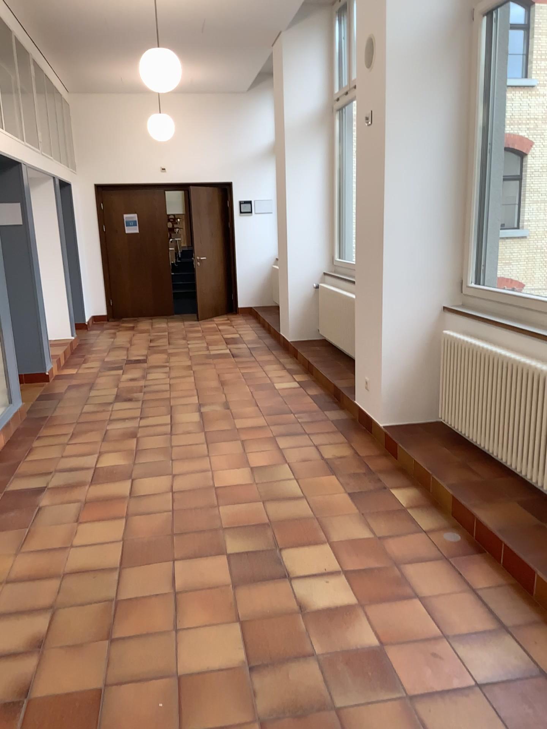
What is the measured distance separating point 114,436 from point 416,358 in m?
2.31

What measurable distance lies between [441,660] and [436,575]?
0.56 meters

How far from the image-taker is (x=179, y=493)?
3574 millimetres

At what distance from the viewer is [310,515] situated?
10.7 feet

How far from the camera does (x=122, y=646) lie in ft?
7.48

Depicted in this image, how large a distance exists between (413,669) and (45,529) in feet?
6.52

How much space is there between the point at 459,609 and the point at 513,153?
9.56ft

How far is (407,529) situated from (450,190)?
7.25 ft

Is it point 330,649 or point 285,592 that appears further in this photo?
point 285,592

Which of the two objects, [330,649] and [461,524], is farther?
[461,524]

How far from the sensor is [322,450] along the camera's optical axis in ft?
13.8

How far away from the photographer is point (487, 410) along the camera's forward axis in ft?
11.4

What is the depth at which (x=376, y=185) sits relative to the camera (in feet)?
13.2

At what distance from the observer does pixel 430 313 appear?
414cm

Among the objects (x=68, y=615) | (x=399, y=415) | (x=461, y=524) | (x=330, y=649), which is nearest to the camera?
(x=330, y=649)

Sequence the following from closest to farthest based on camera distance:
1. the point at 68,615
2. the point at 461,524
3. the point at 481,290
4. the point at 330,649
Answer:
the point at 330,649
the point at 68,615
the point at 461,524
the point at 481,290

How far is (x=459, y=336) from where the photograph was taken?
3.73 m

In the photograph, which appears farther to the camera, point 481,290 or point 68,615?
point 481,290

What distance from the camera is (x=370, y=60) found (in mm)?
3906

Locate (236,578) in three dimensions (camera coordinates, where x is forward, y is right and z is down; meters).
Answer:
(2.71, -0.16, 0.99)

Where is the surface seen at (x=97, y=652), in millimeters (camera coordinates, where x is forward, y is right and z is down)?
(2256, -653, 1101)

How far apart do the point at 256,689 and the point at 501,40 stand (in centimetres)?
383

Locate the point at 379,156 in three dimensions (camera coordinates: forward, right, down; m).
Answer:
(3.96, 0.70, -1.31)
